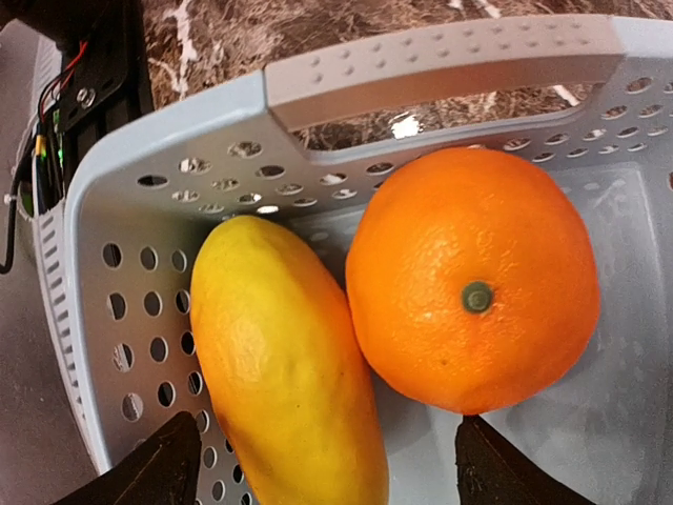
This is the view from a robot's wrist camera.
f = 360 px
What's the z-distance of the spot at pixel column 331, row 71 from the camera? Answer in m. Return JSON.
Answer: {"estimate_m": 0.07}
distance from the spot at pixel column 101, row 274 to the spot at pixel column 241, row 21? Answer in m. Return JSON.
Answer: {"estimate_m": 0.16}
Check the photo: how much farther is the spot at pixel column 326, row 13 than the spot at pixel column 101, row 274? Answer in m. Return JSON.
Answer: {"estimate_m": 0.07}
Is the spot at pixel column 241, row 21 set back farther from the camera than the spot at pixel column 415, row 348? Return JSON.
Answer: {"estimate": true}
